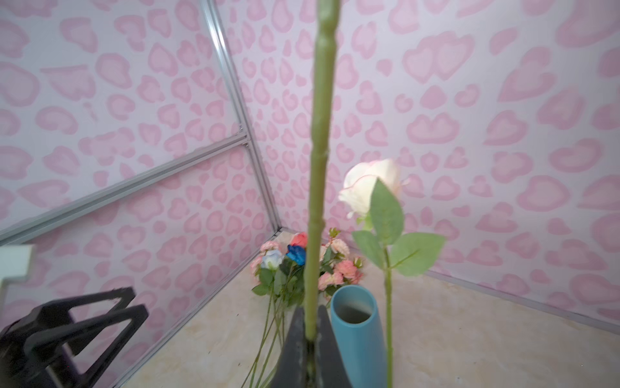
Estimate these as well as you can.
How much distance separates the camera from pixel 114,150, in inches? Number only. 21.1
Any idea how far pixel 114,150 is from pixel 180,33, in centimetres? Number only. 35.8
